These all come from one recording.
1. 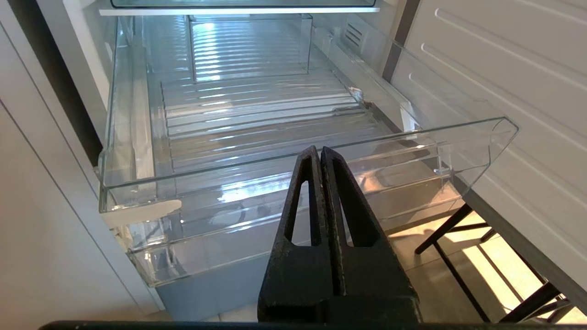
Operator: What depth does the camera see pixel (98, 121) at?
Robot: 0.474 m
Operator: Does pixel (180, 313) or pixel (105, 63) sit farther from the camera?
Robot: pixel (180, 313)
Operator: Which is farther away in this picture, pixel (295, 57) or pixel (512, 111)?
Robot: pixel (295, 57)
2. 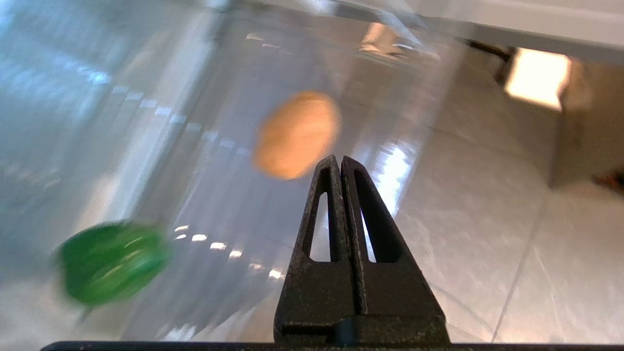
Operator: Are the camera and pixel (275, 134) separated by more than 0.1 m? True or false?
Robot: true
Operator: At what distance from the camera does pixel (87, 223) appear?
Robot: 0.384 m
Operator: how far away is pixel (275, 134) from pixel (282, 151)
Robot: 0.018 m
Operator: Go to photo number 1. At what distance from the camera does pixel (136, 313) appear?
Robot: 0.980 m
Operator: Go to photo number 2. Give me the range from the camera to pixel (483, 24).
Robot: 0.361 m
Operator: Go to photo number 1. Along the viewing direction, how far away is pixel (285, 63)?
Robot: 0.618 m
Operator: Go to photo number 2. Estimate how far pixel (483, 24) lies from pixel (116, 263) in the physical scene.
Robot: 0.474 m
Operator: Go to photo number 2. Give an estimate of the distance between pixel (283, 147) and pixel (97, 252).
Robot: 0.210 m
